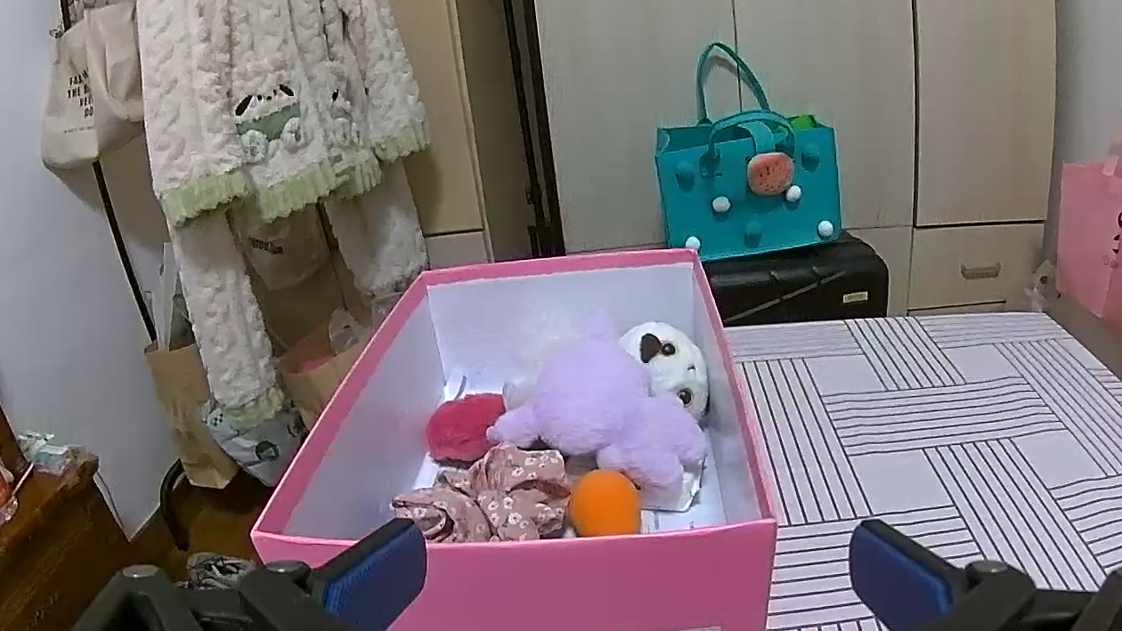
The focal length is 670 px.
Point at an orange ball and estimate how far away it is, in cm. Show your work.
Location: (604, 503)
Endpoints: (568, 502), (640, 502)
Size in pixels = 640 - 568 = 72 px
Real size ≈ 3.9 cm
Depth = focal length × real size / size in pixels = 670 × 3.9 / 72 = 36.3 cm
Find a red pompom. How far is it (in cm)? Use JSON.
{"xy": [466, 427], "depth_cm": 42.3}
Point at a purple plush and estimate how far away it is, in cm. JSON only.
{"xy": [606, 409], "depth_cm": 36.7}
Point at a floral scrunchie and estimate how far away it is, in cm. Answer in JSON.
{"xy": [491, 503], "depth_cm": 31.5}
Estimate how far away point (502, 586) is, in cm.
23.0
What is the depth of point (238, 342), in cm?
86.8
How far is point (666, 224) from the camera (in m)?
1.044
